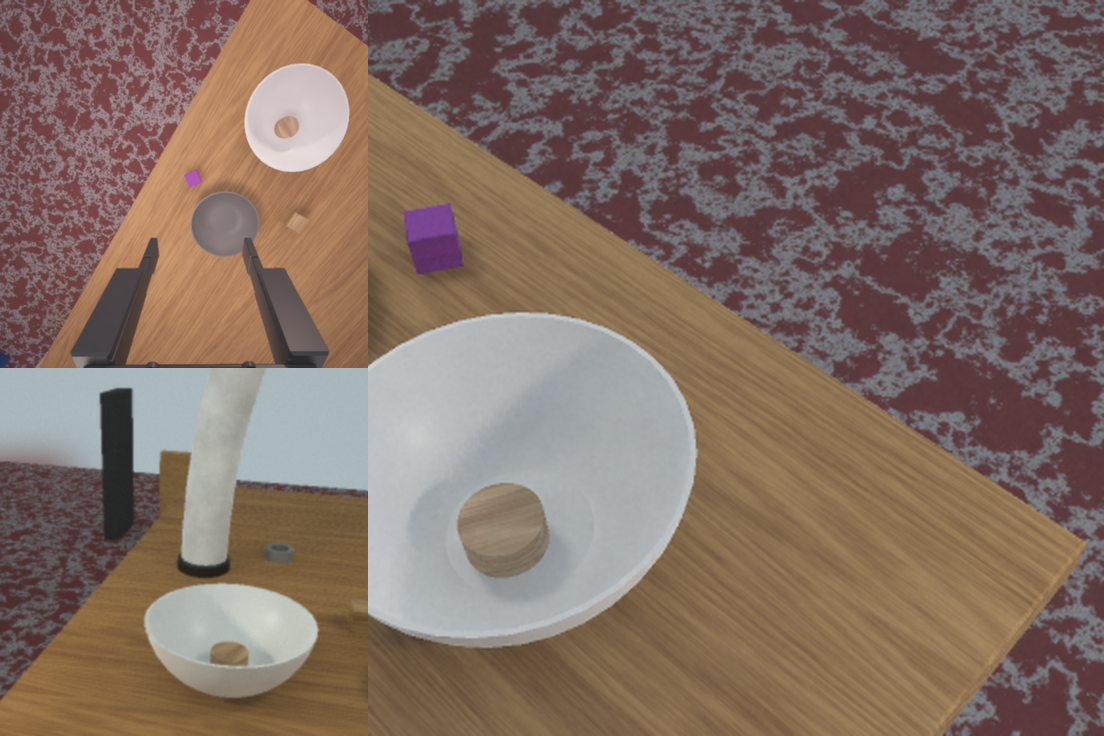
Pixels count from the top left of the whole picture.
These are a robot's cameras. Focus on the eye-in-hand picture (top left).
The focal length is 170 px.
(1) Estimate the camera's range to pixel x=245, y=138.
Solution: The depth is 39.3 centimeters.
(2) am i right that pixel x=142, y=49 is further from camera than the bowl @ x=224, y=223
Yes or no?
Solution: Yes
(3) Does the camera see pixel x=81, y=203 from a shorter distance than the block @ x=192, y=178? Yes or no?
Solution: No
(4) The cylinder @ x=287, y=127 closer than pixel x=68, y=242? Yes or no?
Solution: Yes
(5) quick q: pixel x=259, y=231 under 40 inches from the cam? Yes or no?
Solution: Yes
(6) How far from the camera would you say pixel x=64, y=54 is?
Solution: Looks like 133.3 centimeters.
